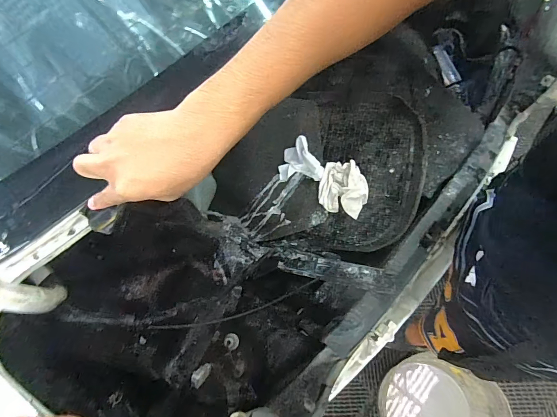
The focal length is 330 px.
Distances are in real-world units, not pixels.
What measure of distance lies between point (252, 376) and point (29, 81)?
0.66 meters

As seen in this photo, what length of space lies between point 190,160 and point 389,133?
0.67 metres

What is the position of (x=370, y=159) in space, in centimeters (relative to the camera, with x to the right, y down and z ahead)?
(23.5, -12.5, 85.4)

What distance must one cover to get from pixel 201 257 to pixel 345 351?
0.34 metres

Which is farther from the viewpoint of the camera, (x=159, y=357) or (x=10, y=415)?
(x=159, y=357)

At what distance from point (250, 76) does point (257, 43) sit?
0.03m

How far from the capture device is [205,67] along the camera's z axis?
400mm

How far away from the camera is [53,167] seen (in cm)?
35.0

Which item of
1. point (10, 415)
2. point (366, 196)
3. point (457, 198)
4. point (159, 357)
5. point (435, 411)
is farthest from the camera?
point (435, 411)

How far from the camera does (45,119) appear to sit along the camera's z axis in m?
0.35

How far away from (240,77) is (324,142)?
662 millimetres

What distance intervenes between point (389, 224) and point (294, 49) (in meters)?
0.62

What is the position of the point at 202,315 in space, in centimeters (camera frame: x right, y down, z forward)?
(-14.5, 20.6, 63.7)

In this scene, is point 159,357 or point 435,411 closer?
point 159,357

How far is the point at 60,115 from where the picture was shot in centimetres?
35.5

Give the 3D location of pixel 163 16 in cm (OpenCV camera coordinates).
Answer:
(-13.2, -22.2, 38.2)

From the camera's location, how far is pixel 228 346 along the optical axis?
2.379 feet

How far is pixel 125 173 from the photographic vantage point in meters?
0.28

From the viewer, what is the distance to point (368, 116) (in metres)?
0.87

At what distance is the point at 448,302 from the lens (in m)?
0.66

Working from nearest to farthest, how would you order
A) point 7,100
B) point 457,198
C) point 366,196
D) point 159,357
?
point 7,100 < point 159,357 < point 457,198 < point 366,196

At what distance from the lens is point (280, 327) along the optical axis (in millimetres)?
751

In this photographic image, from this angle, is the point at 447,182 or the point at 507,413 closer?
the point at 447,182
